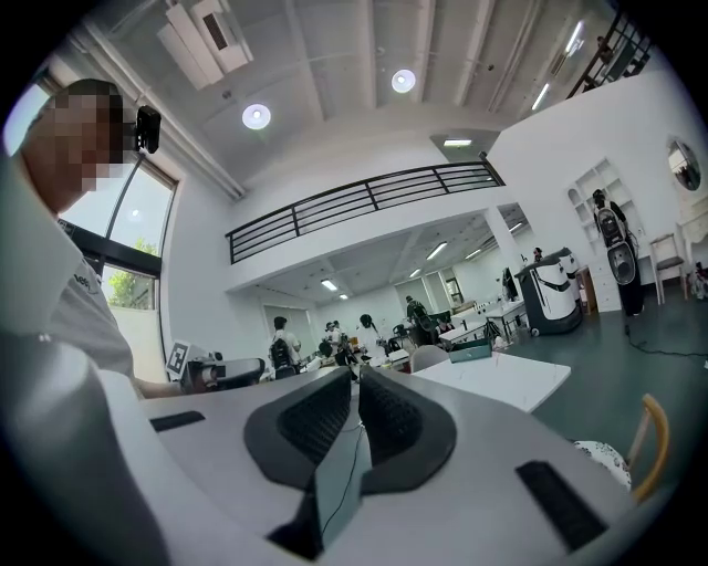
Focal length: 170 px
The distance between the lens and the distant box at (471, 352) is 0.8 m.
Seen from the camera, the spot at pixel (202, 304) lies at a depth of 2.1 m.
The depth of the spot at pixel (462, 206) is 2.6 m.
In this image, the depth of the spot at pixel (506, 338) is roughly 2.2 m.
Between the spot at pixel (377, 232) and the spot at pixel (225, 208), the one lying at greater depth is the spot at pixel (225, 208).
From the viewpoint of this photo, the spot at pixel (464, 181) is 2.9 m away.
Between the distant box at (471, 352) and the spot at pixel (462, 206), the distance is 2.8 m.
